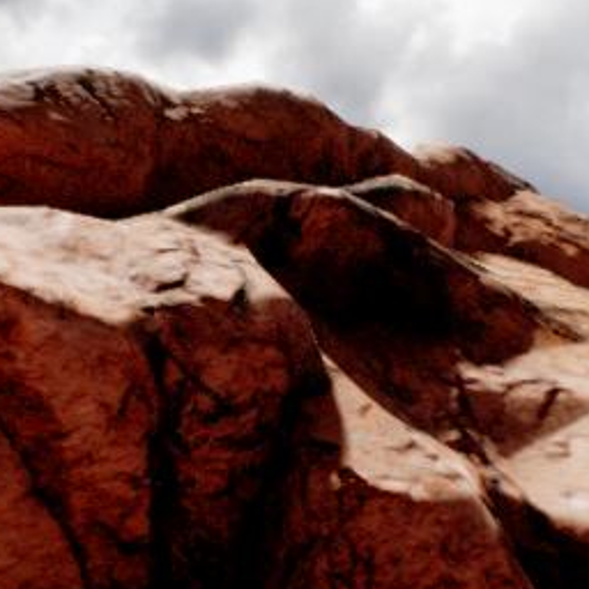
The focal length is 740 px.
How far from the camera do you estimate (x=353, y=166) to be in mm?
29780

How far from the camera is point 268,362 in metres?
16.7

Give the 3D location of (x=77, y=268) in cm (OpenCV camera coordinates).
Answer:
(-505, -61, 1645)

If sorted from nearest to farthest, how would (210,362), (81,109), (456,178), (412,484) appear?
(412,484)
(210,362)
(81,109)
(456,178)

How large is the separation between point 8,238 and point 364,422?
356 inches

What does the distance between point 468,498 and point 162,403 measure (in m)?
6.38

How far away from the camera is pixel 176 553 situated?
15128 mm

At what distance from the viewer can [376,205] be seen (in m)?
25.5

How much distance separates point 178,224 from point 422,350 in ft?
25.8

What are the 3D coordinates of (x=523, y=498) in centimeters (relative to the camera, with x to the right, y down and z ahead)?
(489, 448, 1685)

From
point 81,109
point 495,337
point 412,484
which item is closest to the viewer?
point 412,484

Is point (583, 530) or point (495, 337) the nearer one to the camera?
point (583, 530)

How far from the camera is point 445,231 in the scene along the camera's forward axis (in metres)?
29.3

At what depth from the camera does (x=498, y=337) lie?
2250 cm

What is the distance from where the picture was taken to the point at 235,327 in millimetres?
16752

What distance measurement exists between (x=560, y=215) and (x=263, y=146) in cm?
1786

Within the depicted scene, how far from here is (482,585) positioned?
14.4m

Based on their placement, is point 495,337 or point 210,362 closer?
point 210,362

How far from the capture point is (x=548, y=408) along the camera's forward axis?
19.8 m

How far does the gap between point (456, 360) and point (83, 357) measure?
10905 millimetres

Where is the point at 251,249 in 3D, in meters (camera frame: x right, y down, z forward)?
(-1.34, -1.29, 21.49)

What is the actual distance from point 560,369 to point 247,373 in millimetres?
9693
